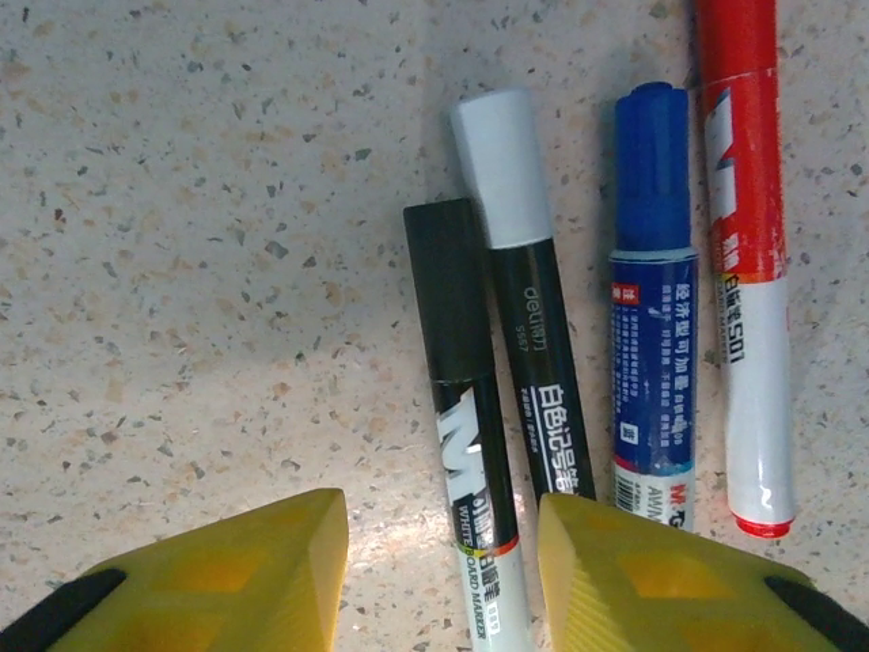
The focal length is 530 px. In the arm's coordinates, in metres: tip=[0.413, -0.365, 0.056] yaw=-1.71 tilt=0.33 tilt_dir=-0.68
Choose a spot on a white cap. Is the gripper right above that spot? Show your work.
White cap: pixel (493, 125)
Spot straight below the gripper: (415, 435)
Offset right in the image ≈ 0.014 m
Offset up in the image ≈ 0.071 m
Image right, in the arm's axes = (cos(yaw), sin(yaw)) = (cos(-1.71), sin(-1.71)) = (-0.139, -0.990)
Image up, in the arm's axes = (-sin(yaw), cos(yaw)) = (0.990, -0.139)
Move = offset right × image right + offset up × image up = 0.014 × (-0.139, -0.990) + 0.071 × (0.990, -0.139) = (0.068, -0.024) m
Target = tip + move = (0.413, -0.365) + (0.068, -0.024) = (0.481, -0.389) m
Length of the move = √(0.068² + (-0.024)²) = 0.072 m
Lined up (within 0.02 m)? 0.072 ≥ 0.02, so no
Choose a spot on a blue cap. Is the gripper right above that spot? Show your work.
Blue cap: pixel (653, 203)
Spot straight below the gripper: (415, 435)
Offset right in the image ≈ 0.050 m
Offset up in the image ≈ 0.055 m
Image right, in the arm's axes = (cos(yaw), sin(yaw)) = (cos(-1.71), sin(-1.71)) = (-0.139, -0.990)
Image up, in the arm's axes = (-sin(yaw), cos(yaw)) = (0.990, -0.139)
Move = offset right × image right + offset up × image up = 0.050 × (-0.139, -0.990) + 0.055 × (0.990, -0.139) = (0.048, -0.057) m
Target = tip + move = (0.413, -0.365) + (0.048, -0.057) = (0.461, -0.422) m
Length of the move = √(0.048² + (-0.057)²) = 0.075 m
Lined up (within 0.02 m)? 0.075 ≥ 0.02, so no
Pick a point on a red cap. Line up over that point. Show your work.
Red cap: pixel (735, 27)
Spot straight below the gripper: (415, 435)
Offset right in the image ≈ 0.066 m
Offset up in the image ≈ 0.091 m
Image right, in the arm's axes = (cos(yaw), sin(yaw)) = (cos(-1.71), sin(-1.71)) = (-0.139, -0.990)
Image up, in the arm's axes = (-sin(yaw), cos(yaw)) = (0.990, -0.139)
Move = offset right × image right + offset up × image up = 0.066 × (-0.139, -0.990) + 0.091 × (0.990, -0.139) = (0.081, -0.078) m
Target = tip + move = (0.413, -0.365) + (0.081, -0.078) = (0.494, -0.443) m
Length of the move = √(0.081² + (-0.078)²) = 0.112 m
Already lined up (within 0.02 m)? 0.112 ≥ 0.02, so no
